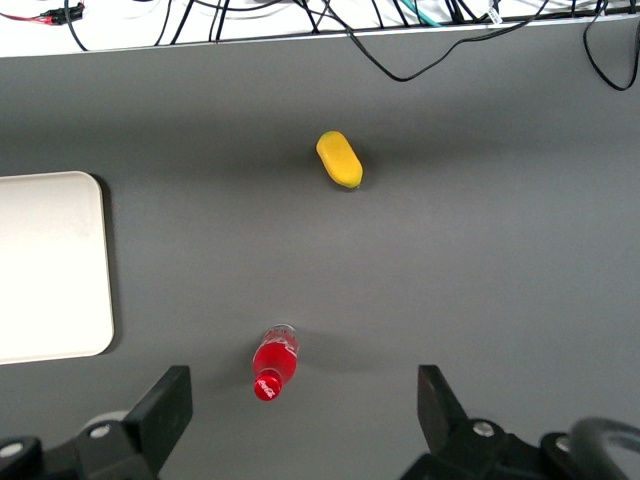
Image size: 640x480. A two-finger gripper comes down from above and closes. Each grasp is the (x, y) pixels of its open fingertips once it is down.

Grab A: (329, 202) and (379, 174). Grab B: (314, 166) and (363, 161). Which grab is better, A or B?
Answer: B

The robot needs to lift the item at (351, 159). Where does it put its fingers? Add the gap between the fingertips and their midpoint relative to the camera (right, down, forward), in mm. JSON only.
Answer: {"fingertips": [[320, 173], [356, 152]], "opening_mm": 62, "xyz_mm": [20, -112, 558]}

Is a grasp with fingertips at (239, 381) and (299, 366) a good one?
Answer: Yes

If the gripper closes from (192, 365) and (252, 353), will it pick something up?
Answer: No

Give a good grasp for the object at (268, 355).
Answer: [[238, 373], [301, 369]]

